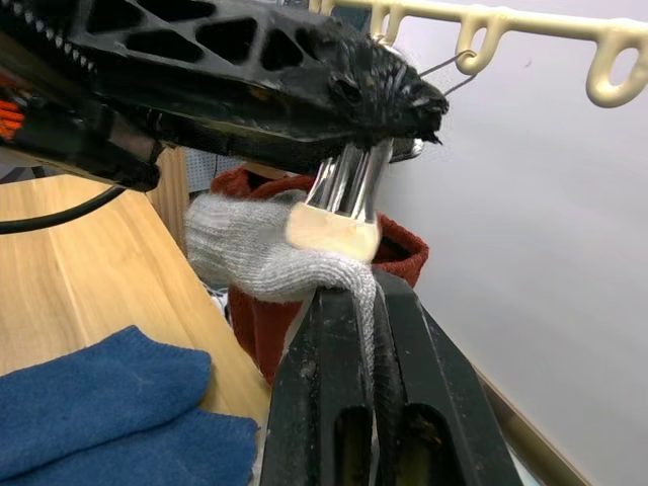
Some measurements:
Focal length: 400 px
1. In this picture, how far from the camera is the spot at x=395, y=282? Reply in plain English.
Seen from the camera, the spot at x=395, y=282 lies at a depth of 8.2 centimeters.
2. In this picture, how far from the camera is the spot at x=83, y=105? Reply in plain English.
Seen from the camera, the spot at x=83, y=105 lies at a depth of 8.4 centimeters.
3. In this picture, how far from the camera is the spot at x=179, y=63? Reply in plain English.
Seen from the camera, the spot at x=179, y=63 lies at a depth of 7.4 centimeters.
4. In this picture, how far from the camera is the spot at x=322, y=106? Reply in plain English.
Seen from the camera, the spot at x=322, y=106 lies at a depth of 8.1 centimeters.
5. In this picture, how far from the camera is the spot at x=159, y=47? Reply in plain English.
Seen from the camera, the spot at x=159, y=47 lies at a depth of 7.6 centimeters.
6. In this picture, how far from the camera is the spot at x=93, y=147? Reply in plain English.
Seen from the camera, the spot at x=93, y=147 lies at a depth of 8.9 centimeters.
